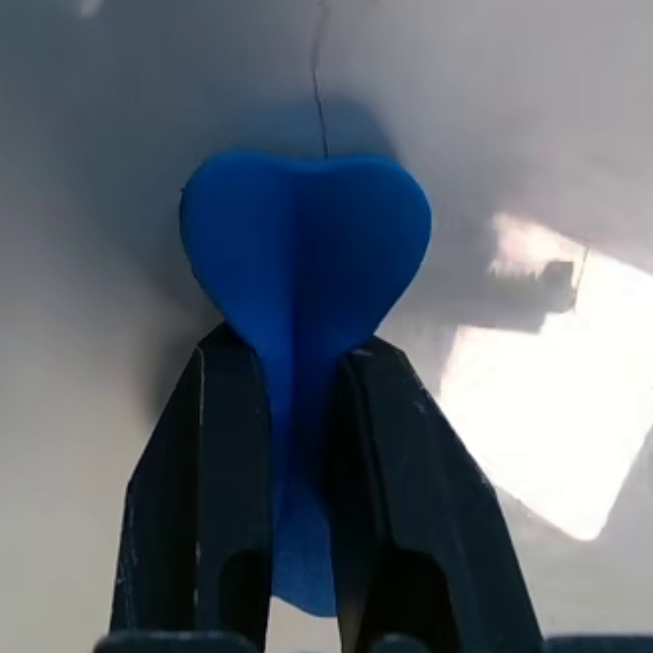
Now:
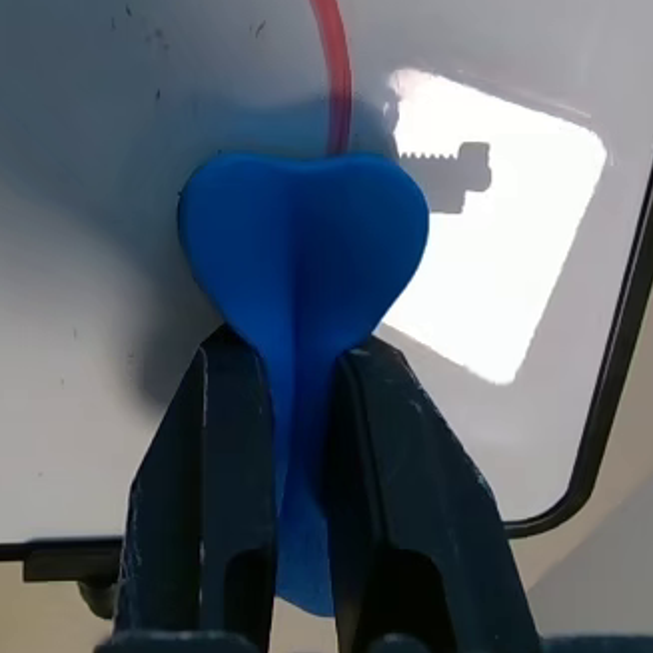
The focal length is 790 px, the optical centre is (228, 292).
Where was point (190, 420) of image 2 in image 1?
on the gripper
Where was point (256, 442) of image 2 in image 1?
on the gripper
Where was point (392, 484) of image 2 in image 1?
on the gripper
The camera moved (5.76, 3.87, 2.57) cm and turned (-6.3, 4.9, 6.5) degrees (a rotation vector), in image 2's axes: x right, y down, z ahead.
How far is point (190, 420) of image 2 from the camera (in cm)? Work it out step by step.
In image 1: it moves with the camera, so can't triangulate
Depth ~ 9.6 cm
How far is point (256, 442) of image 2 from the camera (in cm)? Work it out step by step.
In image 1: it moves with the camera, so can't triangulate
Depth ~ 9.2 cm
